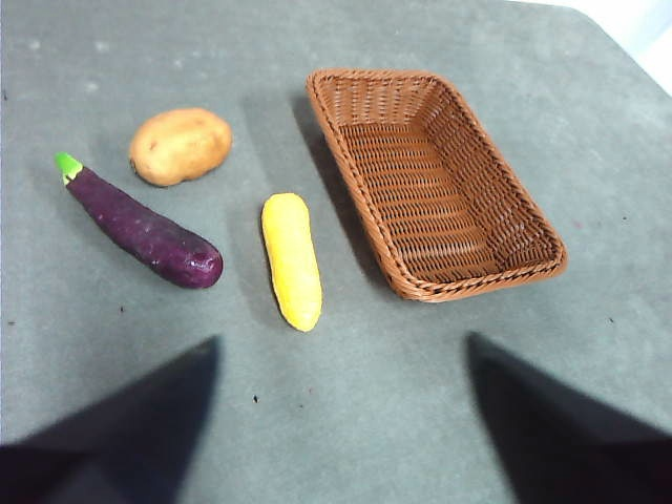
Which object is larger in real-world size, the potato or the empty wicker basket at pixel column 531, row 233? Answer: empty wicker basket
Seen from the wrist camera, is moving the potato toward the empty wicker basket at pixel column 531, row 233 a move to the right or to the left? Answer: right
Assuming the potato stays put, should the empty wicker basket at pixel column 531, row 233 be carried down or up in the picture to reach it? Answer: up
